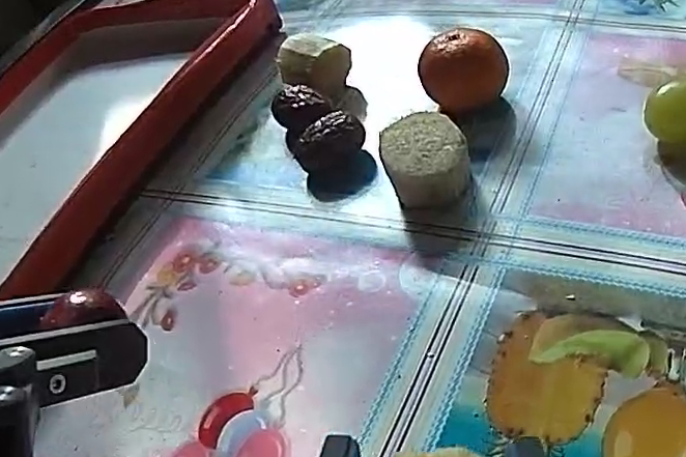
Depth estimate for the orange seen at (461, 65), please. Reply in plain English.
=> The orange seen at (461, 65) has a depth from the camera of 23.8 centimetres.
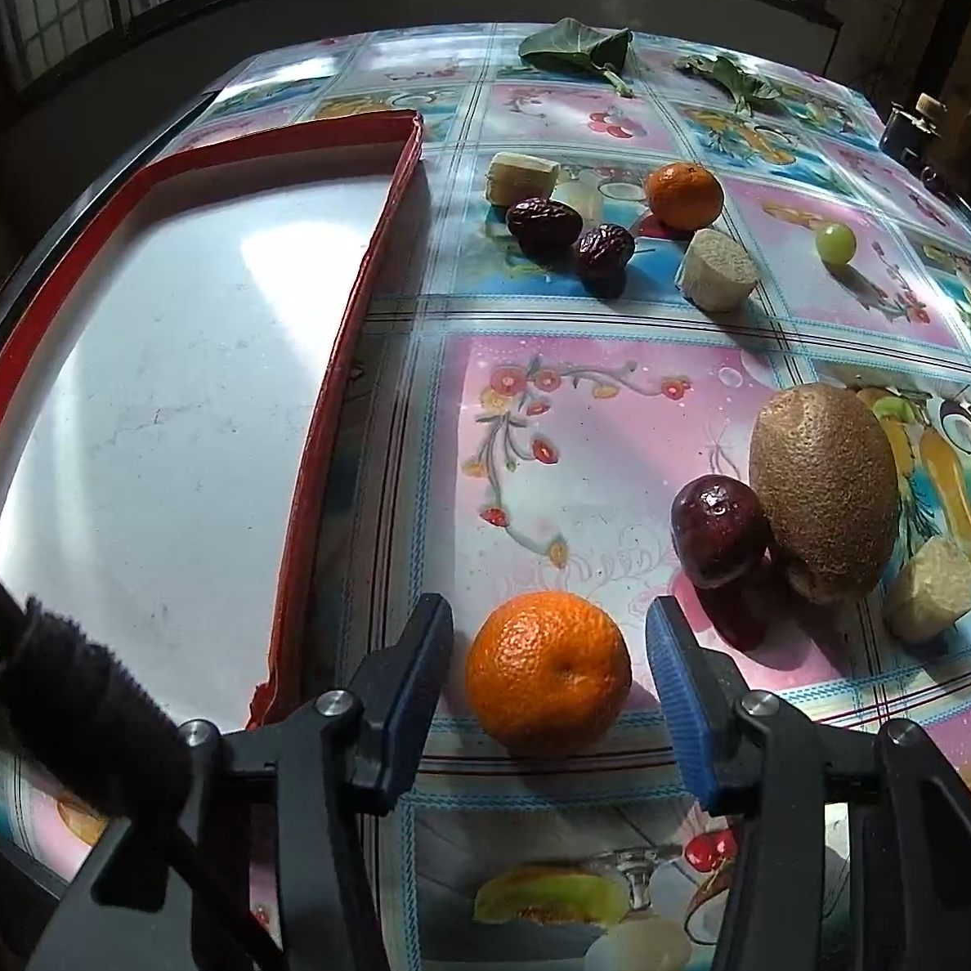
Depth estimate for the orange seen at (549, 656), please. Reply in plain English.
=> The orange seen at (549, 656) has a depth from the camera of 9.2 centimetres.
